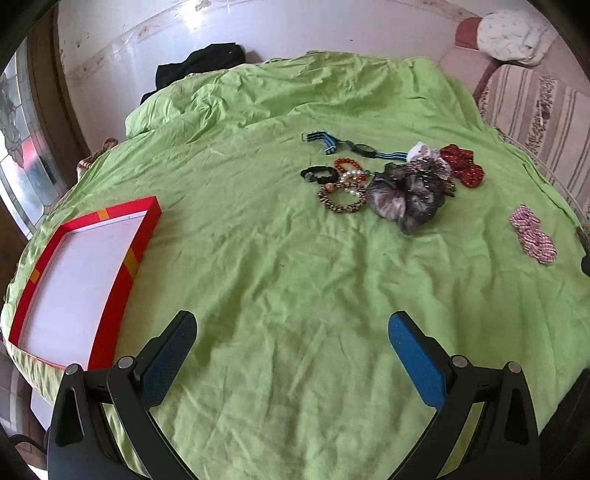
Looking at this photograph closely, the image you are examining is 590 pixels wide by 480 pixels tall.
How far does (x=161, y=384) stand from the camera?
0.065 m

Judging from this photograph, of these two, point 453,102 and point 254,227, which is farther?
point 453,102

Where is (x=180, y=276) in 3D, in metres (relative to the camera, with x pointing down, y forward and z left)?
(0.033, 0.233, 0.129)

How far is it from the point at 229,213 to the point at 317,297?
15.8cm

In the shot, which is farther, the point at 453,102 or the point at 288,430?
the point at 453,102

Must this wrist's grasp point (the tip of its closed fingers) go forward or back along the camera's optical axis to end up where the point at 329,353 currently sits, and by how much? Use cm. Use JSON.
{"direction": "forward", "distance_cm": 4.2}

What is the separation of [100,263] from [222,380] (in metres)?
0.257

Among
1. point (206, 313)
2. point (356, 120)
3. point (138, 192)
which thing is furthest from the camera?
point (356, 120)

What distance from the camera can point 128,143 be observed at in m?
0.444

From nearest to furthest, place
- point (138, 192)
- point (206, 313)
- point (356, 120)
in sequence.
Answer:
1. point (206, 313)
2. point (138, 192)
3. point (356, 120)

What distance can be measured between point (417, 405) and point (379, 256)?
15.2 centimetres

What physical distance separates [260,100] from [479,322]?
0.592 meters

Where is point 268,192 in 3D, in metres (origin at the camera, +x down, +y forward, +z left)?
(-0.072, 0.296, 0.034)

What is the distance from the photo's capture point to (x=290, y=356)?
0.174 meters

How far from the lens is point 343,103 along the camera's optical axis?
0.447 meters

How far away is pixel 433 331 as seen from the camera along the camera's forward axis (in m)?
0.164

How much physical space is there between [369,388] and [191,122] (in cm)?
63.7

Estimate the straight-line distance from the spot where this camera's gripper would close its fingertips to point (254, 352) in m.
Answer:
0.081

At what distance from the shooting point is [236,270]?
230 mm

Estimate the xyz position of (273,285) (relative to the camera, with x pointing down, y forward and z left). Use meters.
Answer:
(0.038, 0.216, 0.020)

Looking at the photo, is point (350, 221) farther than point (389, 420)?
Yes

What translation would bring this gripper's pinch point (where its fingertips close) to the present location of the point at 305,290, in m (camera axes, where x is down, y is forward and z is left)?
(0.006, 0.079, -0.011)

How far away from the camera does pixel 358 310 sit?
19.0 centimetres

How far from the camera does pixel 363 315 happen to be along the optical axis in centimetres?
18.6

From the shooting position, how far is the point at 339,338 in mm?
178

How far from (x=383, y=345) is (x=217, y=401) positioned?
0.151 m

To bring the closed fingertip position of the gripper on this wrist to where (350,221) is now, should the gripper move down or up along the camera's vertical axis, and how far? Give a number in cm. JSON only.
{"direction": "up", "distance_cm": 6.4}
